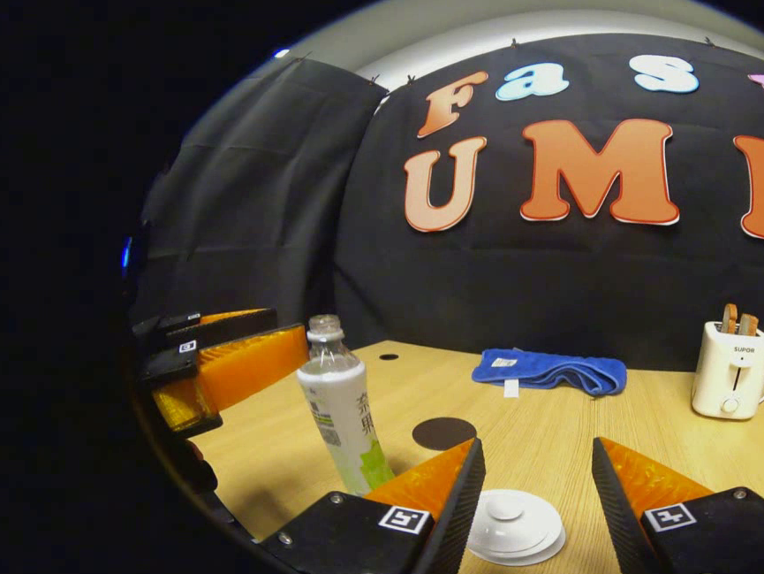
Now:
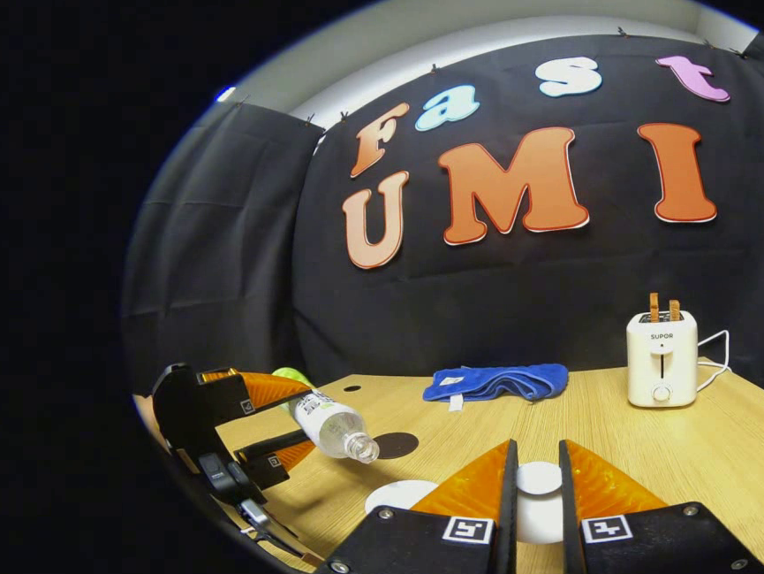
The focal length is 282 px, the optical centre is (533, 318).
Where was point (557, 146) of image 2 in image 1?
[654, 139]
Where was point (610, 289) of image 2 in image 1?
[683, 293]
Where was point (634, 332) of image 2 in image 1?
[717, 341]
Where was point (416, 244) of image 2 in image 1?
[484, 215]
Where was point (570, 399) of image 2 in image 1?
[631, 398]
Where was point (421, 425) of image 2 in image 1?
[476, 411]
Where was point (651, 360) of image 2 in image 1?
[728, 371]
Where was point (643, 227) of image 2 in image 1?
[726, 237]
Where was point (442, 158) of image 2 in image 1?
[528, 130]
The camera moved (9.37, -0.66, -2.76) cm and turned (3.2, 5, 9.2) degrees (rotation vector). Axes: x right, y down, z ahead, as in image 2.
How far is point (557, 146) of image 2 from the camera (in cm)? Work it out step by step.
In image 1: (654, 139)
Lens distortion: too large to triangulate
Depth by eye: about 54.6 cm
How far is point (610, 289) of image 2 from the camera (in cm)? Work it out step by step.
In image 1: (683, 293)
Lens distortion: too large to triangulate
Depth by eye: about 57.4 cm
